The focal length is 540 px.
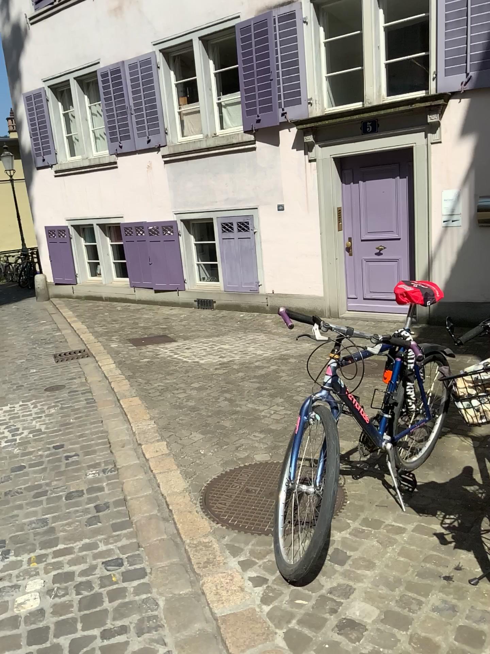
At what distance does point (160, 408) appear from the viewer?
13.3 ft

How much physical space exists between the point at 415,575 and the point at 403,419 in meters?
0.71

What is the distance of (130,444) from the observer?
11.6ft

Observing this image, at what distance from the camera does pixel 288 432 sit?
3.50 m

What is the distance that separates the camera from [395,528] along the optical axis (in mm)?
2357

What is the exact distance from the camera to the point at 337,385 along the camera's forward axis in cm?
218

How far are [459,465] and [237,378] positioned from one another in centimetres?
212

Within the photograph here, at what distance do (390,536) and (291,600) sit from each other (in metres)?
0.59

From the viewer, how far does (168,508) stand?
2.68m

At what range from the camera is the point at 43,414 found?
4211mm

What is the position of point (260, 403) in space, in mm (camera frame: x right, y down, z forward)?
(105, 577, 4004)

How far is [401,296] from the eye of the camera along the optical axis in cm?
262

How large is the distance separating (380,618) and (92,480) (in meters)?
1.81

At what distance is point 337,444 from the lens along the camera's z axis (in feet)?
7.25

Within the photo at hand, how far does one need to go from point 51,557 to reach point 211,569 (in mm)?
755

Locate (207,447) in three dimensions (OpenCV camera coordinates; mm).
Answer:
(-240, 746, 3334)

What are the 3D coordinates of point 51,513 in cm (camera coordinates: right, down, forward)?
(-98, 94, 273)

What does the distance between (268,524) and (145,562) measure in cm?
54
